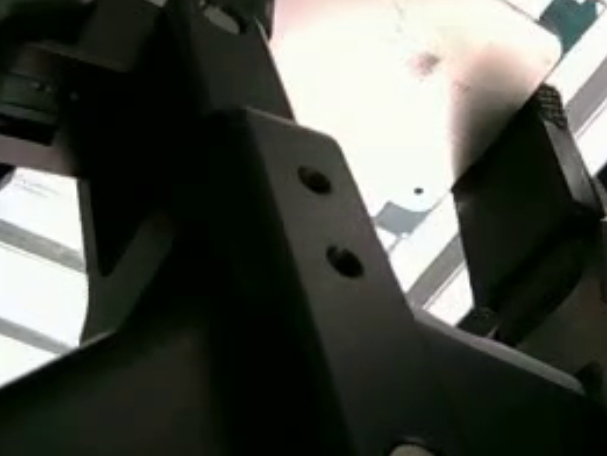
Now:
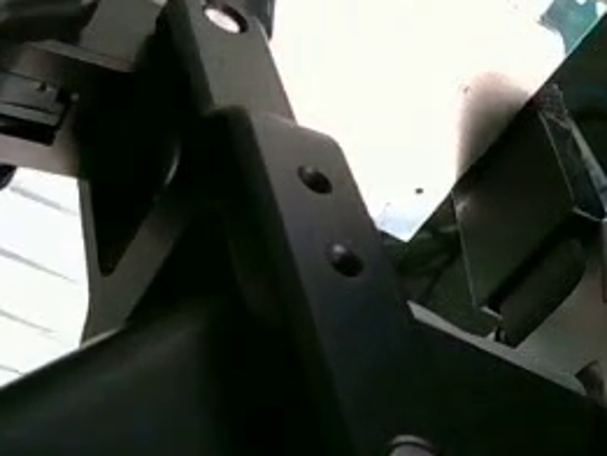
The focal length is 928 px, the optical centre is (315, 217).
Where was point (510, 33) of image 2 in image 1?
moved
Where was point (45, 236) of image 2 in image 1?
out of view
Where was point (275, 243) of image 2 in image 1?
on the gripper
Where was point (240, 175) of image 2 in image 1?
on the gripper
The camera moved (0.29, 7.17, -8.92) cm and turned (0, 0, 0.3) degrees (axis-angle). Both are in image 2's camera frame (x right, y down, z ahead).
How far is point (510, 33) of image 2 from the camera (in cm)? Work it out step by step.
In image 1: it moved, so can't triangulate
Estimated depth ≈ 14.1 cm
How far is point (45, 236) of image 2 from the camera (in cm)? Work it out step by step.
In image 1: out of view, so can't triangulate
Estimated depth ≈ 43.1 cm
